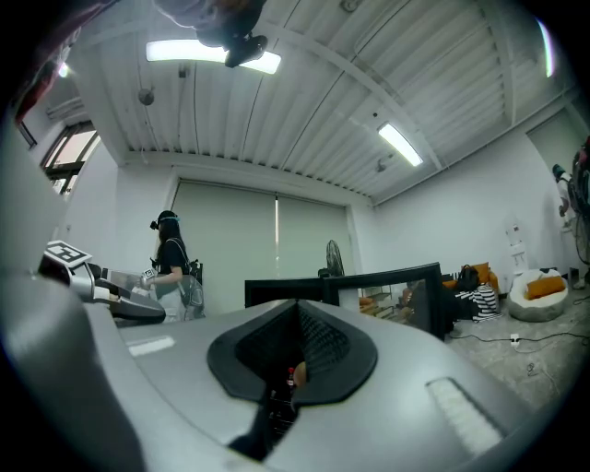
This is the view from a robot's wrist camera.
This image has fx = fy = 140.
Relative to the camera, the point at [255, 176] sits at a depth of 206.0 cm.
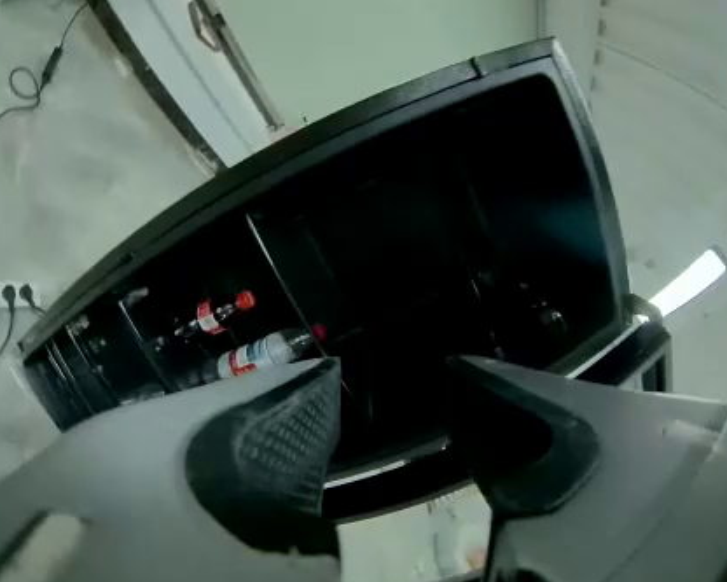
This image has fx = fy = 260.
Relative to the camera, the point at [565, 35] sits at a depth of 95.1 cm.
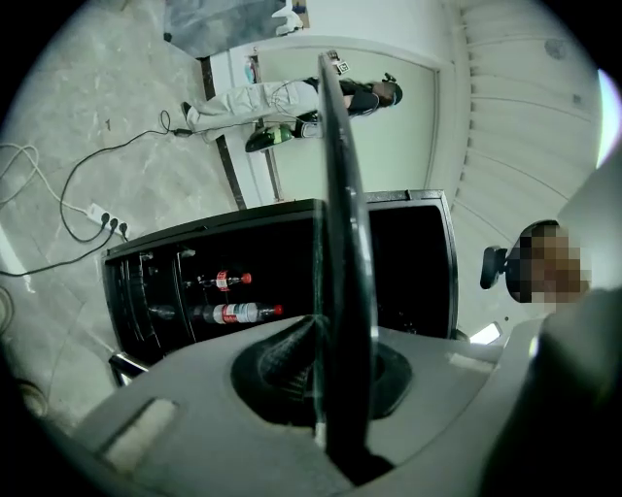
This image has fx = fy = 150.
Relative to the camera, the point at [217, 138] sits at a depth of 100.6 cm.
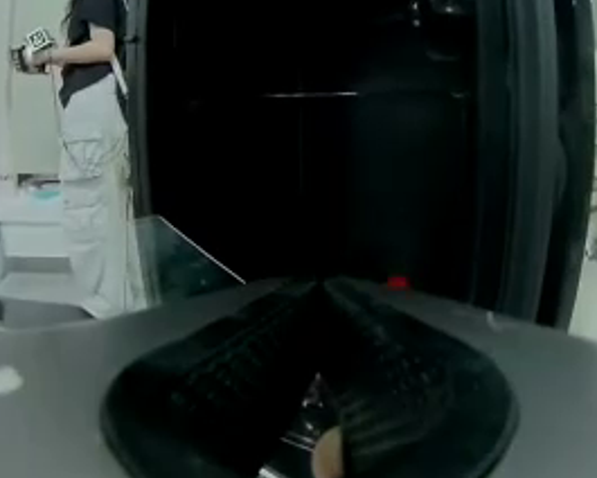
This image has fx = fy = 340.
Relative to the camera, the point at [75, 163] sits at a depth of 107.9 cm.
